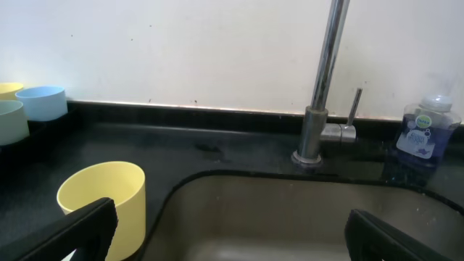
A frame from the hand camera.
Adding atmospheric haze in post, where far objects fade toward gray, which of the faucet or the yellow cup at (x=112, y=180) would fade more toward gray?
the faucet
To focus on the yellow cup instead of the soap bottle at (x=431, y=122), should a photographer set the lens farther or nearer?
nearer
Reading the picture downward from its upper edge, which comes last, the yellow cup or the faucet?
the yellow cup
If a person has spotted the faucet, is looking leftward in the picture the right advice for finding the yellow cup?
yes
If I crop a thin strip at a time from the right side, which of the yellow cup or the faucet stays in the picture longer?
the yellow cup
Nudging the soap bottle at (x=431, y=122) so it sits nearer the image's vertical centre line means moving it which way, right or left?
left
